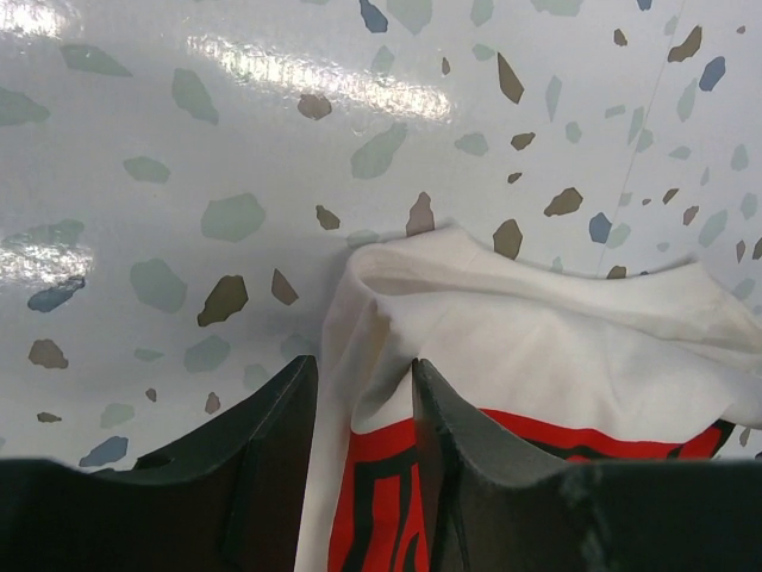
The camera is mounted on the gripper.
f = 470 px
The cloth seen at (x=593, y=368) lies to the gripper's right.
Along the gripper's pointing direction, the cloth lies ahead of the fingertips by 19 mm.
